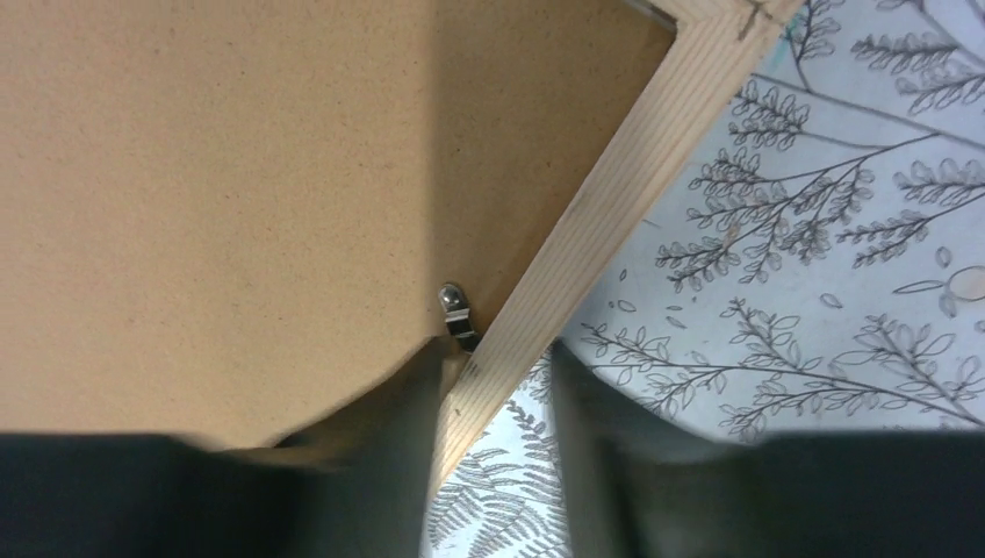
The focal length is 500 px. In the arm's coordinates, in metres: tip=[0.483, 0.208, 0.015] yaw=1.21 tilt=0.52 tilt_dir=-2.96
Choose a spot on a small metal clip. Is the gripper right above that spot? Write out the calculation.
Small metal clip: at (453, 299)
Where the gripper would land: (494, 346)
Offset right in the picture ~ -0.012 m
Offset up in the picture ~ 0.014 m
Picture right, in the arm's axes = (cos(yaw), sin(yaw)) = (cos(1.21), sin(1.21)) = (0.353, 0.936)
Picture up, in the arm's axes = (-sin(yaw), cos(yaw)) = (-0.936, 0.353)
Move = offset right * picture right + offset up * picture up = -0.012 * (0.353, 0.936) + 0.014 * (-0.936, 0.353) = (-0.017, -0.006) m
Goal = tip + move = (0.483, 0.208) + (-0.017, -0.006) = (0.466, 0.202) m
Distance to move = sqrt((-0.017)**2 + (-0.006)**2) = 0.018 m
Lined up (within 0.02 m)? 0.018 < 0.02, so yes
